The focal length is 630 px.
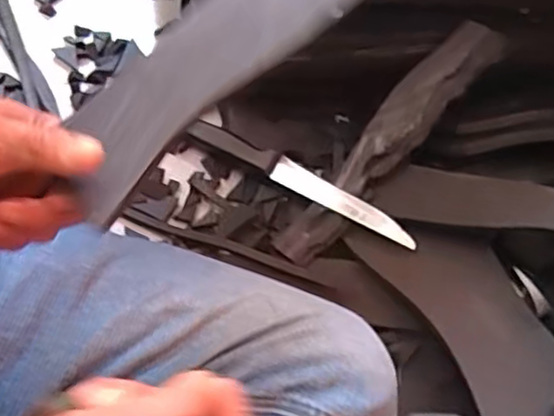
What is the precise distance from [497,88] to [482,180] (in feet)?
0.351

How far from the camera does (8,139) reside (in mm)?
293

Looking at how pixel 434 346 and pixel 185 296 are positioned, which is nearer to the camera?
pixel 185 296

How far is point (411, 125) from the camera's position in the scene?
1.790 feet

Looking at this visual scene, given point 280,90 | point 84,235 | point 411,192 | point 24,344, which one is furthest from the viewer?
point 280,90

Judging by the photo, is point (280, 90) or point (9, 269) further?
point (280, 90)

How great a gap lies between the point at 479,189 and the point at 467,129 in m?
0.075

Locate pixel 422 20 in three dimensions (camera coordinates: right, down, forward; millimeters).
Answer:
(129, -166, 557)

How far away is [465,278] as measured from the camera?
0.518 meters

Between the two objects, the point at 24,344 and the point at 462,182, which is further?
the point at 462,182

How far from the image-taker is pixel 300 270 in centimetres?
54.0

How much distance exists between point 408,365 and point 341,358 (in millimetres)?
149

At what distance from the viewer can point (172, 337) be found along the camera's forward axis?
40.6 cm

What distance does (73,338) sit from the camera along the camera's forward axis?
15.80 inches

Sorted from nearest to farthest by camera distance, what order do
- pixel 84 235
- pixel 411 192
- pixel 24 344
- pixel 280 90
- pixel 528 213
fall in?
pixel 24 344, pixel 84 235, pixel 528 213, pixel 411 192, pixel 280 90

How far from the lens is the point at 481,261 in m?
0.527

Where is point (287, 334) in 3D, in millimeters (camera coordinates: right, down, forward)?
(6, 80, 405)

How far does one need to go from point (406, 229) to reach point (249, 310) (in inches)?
7.00

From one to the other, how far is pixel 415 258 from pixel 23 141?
1.105ft

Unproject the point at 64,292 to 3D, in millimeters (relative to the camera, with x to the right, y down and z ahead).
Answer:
(-142, 56, 411)

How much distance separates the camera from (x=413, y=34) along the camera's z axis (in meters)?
0.560

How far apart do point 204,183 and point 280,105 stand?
0.122m

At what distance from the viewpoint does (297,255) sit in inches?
21.34
